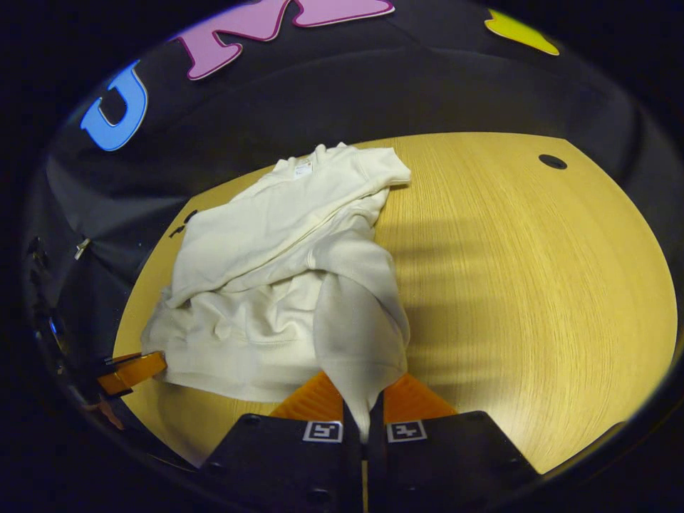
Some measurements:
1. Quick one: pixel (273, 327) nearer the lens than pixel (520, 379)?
No
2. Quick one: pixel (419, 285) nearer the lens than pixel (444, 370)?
No
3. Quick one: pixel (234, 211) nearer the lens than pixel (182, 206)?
Yes
